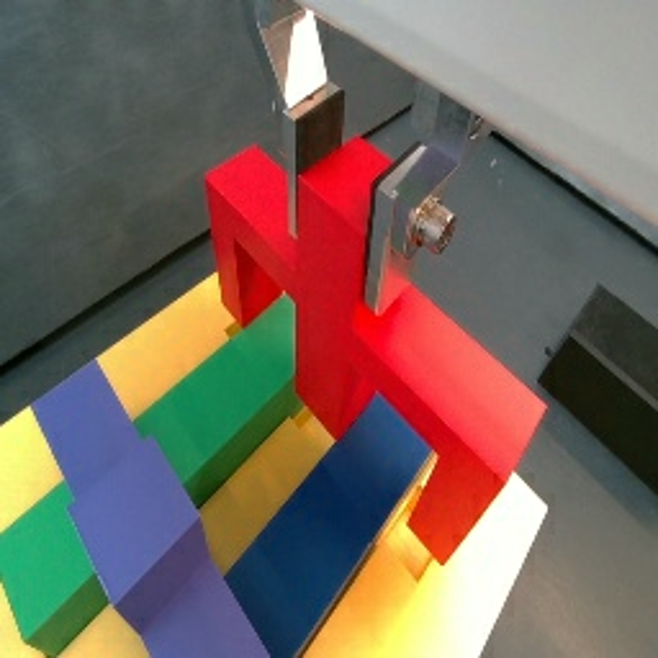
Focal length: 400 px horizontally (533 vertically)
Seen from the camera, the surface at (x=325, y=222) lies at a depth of 5 in.
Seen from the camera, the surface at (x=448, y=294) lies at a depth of 15 in.
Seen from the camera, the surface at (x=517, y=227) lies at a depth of 17 in.
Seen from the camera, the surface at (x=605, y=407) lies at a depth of 12 in.
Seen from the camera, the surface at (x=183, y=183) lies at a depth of 14 in.
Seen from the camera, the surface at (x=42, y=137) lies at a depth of 12 in.
